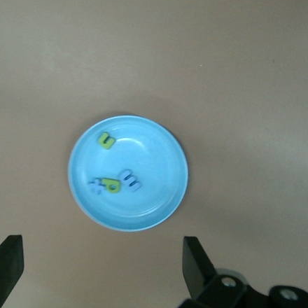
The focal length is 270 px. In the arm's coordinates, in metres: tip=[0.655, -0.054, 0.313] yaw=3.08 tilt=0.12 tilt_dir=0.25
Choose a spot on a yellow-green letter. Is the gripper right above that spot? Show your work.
Yellow-green letter: at (106, 142)
Where the gripper would land: (134, 162)
Gap right in the image ≈ -0.047 m
Gap up in the image ≈ 0.036 m
Image right, in the arm's axes = (cos(yaw), sin(yaw)) = (cos(3.08), sin(3.08)) = (-0.998, 0.062)
Image up, in the arm's axes = (-sin(yaw), cos(yaw)) = (-0.062, -0.998)
Move = gap right * image right + gap up * image up = -0.047 * (-0.998, 0.062) + 0.036 * (-0.062, -0.998) = (0.045, -0.039) m
New position = tip + move = (0.655, -0.054) + (0.045, -0.039) = (0.700, -0.093) m
Length of the move = sqrt(0.045^2 + (-0.039)^2) = 0.060 m
Lined up (within 0.02 m)? 0.060 >= 0.02, so no
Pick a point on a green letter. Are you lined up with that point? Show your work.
Green letter: at (113, 186)
Where the gripper would land: (134, 162)
Gap right in the image ≈ -0.037 m
Gap up in the image ≈ -0.043 m
Image right, in the arm's axes = (cos(yaw), sin(yaw)) = (cos(3.08), sin(3.08)) = (-0.998, 0.062)
Image up, in the arm's axes = (-sin(yaw), cos(yaw)) = (-0.062, -0.998)
Move = gap right * image right + gap up * image up = -0.037 * (-0.998, 0.062) + (-0.043) * (-0.062, -0.998) = (0.040, 0.041) m
New position = tip + move = (0.655, -0.054) + (0.040, 0.041) = (0.695, -0.013) m
Length of the move = sqrt(0.040^2 + 0.041^2) = 0.057 m
Lined up (within 0.02 m)? 0.057 >= 0.02, so no
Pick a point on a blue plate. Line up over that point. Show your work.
Blue plate: at (128, 173)
Where the gripper would land: (134, 162)
Gap right in the image ≈ -0.011 m
Gap up in the image ≈ -0.018 m
Image right, in the arm's axes = (cos(yaw), sin(yaw)) = (cos(3.08), sin(3.08)) = (-0.998, 0.062)
Image up, in the arm's axes = (-sin(yaw), cos(yaw)) = (-0.062, -0.998)
Move = gap right * image right + gap up * image up = -0.011 * (-0.998, 0.062) + (-0.018) * (-0.062, -0.998) = (0.012, 0.017) m
New position = tip + move = (0.655, -0.054) + (0.012, 0.017) = (0.667, -0.037) m
Length of the move = sqrt(0.012^2 + 0.017^2) = 0.021 m
Lined up before the move (within 0.02 m)? 0.021 >= 0.02, so no
